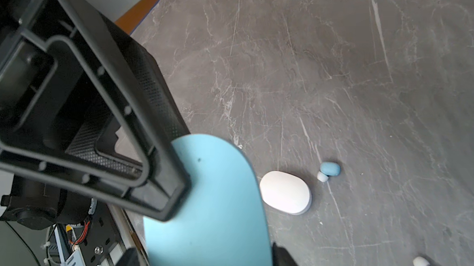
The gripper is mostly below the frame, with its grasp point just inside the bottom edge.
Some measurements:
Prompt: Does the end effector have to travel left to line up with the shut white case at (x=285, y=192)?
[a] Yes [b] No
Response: b

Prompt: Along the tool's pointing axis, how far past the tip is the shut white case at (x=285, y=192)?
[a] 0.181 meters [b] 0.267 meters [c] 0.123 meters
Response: a

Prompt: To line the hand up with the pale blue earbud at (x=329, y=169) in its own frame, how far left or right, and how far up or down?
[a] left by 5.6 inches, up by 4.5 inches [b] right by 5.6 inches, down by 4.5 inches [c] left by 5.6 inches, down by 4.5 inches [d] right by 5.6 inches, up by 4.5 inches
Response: b

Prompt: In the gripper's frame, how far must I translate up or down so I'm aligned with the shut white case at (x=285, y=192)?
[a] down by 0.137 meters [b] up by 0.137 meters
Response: a

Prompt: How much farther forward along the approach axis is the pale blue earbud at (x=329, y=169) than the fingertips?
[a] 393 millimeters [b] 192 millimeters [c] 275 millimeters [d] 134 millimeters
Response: b

